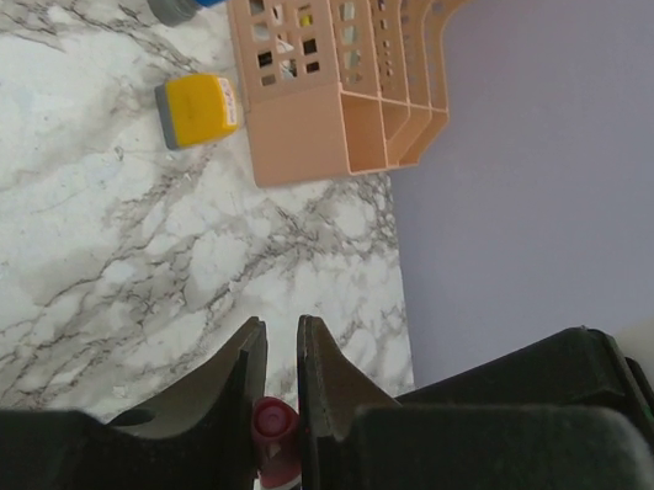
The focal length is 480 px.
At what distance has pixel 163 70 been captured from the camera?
0.329 meters

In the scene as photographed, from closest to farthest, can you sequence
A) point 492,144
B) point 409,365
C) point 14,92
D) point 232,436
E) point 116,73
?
1. point 232,436
2. point 14,92
3. point 116,73
4. point 492,144
5. point 409,365

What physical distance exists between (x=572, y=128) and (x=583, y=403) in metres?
0.554

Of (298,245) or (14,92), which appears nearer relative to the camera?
(14,92)

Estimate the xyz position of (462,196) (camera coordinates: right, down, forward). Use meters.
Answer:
(0.187, -0.067, 0.679)

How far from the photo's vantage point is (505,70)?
62.6cm

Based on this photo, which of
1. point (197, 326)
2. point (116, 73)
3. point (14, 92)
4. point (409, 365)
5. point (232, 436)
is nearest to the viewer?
point (232, 436)

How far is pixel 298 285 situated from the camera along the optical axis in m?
0.465

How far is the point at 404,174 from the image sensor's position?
2.327 feet

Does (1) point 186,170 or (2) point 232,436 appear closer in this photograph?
(2) point 232,436

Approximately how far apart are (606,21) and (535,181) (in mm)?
191

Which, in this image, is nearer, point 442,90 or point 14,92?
point 14,92

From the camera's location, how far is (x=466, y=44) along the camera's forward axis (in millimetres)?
641

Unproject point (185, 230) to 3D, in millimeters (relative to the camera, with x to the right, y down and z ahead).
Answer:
(-100, -10, 337)

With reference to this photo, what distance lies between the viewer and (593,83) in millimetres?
585

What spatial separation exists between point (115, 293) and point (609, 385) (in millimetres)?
253

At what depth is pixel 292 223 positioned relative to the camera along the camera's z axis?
0.462m

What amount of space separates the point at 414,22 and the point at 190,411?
22.52 inches

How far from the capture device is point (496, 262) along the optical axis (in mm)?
675

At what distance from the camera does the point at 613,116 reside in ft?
1.908

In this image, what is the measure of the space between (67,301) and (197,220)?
0.380 ft

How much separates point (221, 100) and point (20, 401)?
0.667 feet

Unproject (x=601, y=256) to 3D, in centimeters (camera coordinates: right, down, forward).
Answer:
(34.3, 1.5, 61.6)
